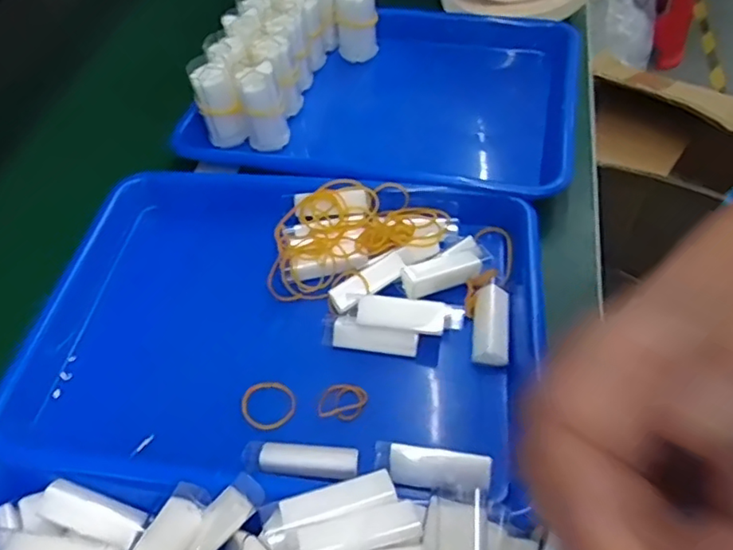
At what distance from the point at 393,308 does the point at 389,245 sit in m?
0.06

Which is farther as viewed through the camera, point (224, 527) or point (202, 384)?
point (202, 384)

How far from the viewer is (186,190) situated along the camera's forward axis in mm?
468

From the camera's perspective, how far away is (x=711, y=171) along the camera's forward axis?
808mm

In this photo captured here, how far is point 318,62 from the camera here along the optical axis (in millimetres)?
579

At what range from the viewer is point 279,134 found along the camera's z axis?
51.0cm

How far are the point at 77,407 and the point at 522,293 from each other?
30.1cm

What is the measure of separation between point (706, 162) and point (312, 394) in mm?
678

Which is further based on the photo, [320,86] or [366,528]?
[320,86]

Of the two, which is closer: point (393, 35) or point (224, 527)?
point (224, 527)

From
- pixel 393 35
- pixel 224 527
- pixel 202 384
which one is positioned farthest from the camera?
pixel 393 35

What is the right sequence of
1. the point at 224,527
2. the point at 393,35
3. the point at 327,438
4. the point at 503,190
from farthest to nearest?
the point at 393,35
the point at 503,190
the point at 327,438
the point at 224,527

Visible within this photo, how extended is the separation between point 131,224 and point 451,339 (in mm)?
262

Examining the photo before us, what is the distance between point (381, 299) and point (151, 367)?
169 millimetres

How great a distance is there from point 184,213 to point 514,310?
0.861ft

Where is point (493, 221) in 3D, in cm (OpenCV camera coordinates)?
(9.5, -4.0, 44.9)

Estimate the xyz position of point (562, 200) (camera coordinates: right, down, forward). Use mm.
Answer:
(154, -59, 476)

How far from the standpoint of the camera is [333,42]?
1.950 ft

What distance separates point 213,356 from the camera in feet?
1.35

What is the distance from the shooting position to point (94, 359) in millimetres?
403

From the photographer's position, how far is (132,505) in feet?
1.07

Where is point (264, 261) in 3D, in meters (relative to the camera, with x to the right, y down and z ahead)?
(-0.079, -0.010, 0.450)

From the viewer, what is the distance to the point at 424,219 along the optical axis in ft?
1.44
